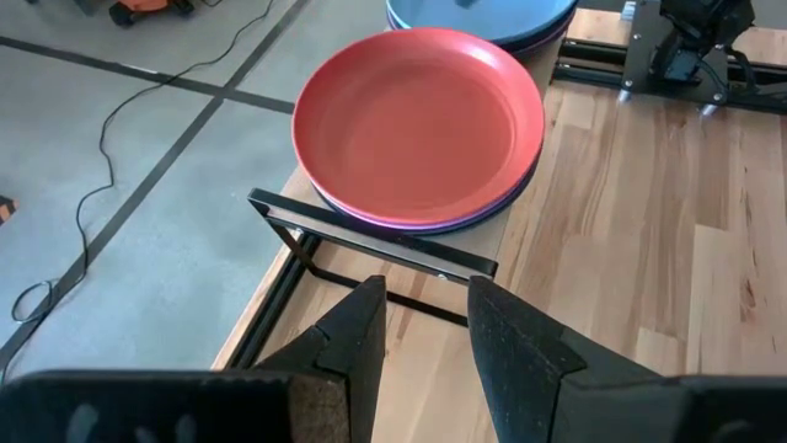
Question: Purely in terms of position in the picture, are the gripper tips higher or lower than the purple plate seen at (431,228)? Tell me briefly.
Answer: In the picture, the gripper tips appear lower than the purple plate seen at (431,228).

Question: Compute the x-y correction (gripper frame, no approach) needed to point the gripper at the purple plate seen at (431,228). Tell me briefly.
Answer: Shift 1.4 centimeters right and 4.4 centimeters down.

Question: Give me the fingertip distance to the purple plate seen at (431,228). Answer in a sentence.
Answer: The purple plate seen at (431,228) is located 17.5 centimeters from the end effector's fingertips.

